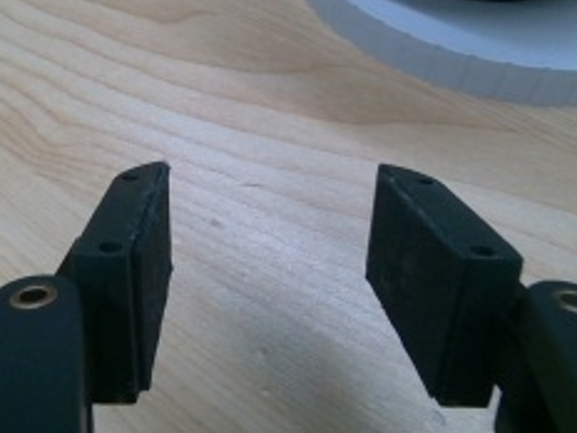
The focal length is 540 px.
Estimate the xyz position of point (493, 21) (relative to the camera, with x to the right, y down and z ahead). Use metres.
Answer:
(0.062, -0.060, 0.170)

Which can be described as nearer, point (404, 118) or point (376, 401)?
point (376, 401)

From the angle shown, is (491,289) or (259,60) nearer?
(491,289)

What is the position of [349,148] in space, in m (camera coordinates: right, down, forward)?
(0.017, -0.020, 0.162)

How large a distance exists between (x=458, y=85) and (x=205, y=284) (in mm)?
99

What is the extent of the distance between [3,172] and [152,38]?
69 mm

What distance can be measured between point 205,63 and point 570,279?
12.4 centimetres

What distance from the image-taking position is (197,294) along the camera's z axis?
0.138m

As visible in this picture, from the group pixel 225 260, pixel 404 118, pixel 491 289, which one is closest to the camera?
pixel 491 289

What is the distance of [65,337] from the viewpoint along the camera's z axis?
0.061 m

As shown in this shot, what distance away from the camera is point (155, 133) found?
0.164 metres

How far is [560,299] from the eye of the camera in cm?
7.5

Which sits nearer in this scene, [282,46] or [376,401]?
[376,401]

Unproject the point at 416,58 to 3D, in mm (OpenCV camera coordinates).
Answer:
(39, -49, 171)

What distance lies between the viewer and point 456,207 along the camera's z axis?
0.090 meters

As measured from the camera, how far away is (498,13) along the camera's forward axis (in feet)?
0.563

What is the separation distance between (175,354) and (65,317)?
0.231ft

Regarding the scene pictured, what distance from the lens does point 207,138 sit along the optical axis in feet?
0.535

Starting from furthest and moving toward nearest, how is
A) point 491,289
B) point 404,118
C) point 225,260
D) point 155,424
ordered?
point 404,118 → point 225,260 → point 155,424 → point 491,289

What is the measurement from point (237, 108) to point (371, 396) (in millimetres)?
92

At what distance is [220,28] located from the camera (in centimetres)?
18.6

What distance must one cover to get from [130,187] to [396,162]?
0.090 m

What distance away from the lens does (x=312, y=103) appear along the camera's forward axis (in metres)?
0.170
